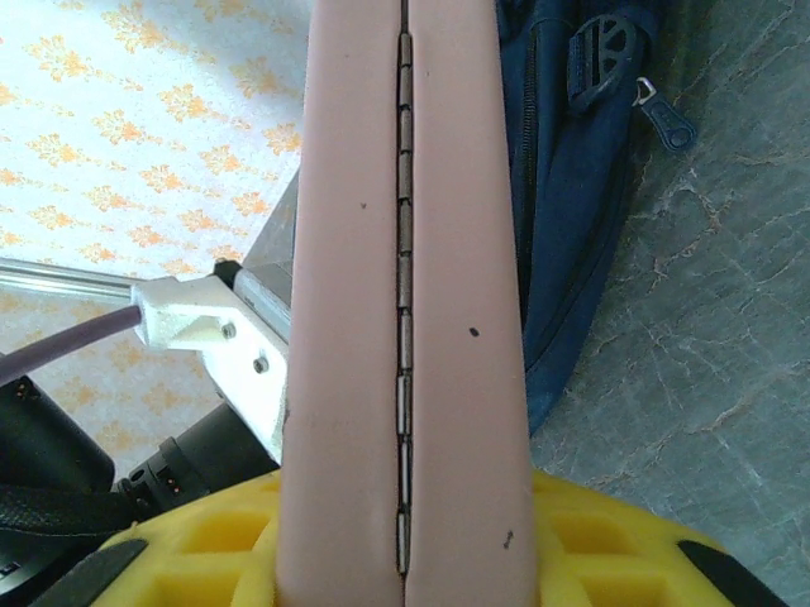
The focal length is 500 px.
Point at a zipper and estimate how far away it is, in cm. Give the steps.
Location: (673, 127)
Endpoints: (637, 92), (690, 147)
Apparent span = sqrt((690 - 637)^2 + (147 - 92)^2) = 76 px
Physical span: about 3.6 cm
Distance = focal length * physical span / apparent span = 500 * 3.6 / 76 = 23.7 cm
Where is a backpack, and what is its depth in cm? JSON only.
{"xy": [575, 56], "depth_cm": 22.6}
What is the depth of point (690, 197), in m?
0.219
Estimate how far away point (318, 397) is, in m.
0.063
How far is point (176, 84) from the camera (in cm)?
55.7
